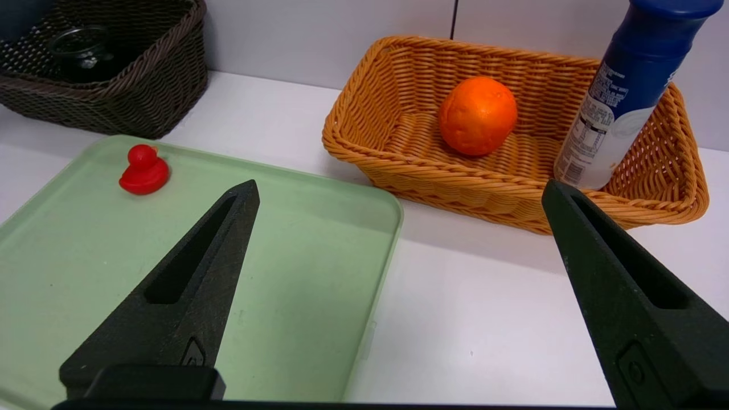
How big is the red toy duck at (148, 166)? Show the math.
Real size ≈ 5.3 cm
Edges: (139, 194), (155, 146)
Size in the image = sqrt((155 - 139)^2 + (194 - 146)^2) = 51 px
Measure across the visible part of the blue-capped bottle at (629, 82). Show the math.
Real size ≈ 4.8 cm
Edges: (601, 64), (658, 101)
Size in the image = sqrt((658 - 601)^2 + (101 - 64)^2) = 68 px
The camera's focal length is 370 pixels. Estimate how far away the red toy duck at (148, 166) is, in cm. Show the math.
Depth = focal length * real size / size in the image = 370 * 5.3 / 51 = 38.5 cm
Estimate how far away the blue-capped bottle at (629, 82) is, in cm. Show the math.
Depth = focal length * real size / size in the image = 370 * 4.8 / 68 = 26.1 cm
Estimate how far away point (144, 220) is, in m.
0.37
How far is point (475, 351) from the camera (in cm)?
28.2
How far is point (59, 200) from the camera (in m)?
0.39
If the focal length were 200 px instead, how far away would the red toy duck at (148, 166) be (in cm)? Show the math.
Depth = focal length * real size / size in the image = 200 * 5.3 / 51 = 20.8 cm
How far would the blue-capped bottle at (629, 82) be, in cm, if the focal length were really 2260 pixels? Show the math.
Depth = focal length * real size / size in the image = 2260 * 4.8 / 68 = 159.5 cm
